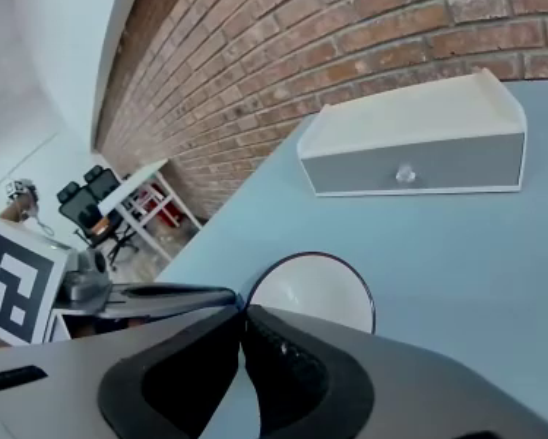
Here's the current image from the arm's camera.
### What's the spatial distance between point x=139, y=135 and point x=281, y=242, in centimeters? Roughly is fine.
170 centimeters

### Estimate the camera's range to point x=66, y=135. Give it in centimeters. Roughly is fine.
257 centimeters

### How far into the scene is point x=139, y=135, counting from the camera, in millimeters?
1440 millimeters

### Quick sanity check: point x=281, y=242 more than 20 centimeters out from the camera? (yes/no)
Yes

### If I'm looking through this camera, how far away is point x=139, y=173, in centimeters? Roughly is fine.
164 centimeters

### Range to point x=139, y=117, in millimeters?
1229 millimeters

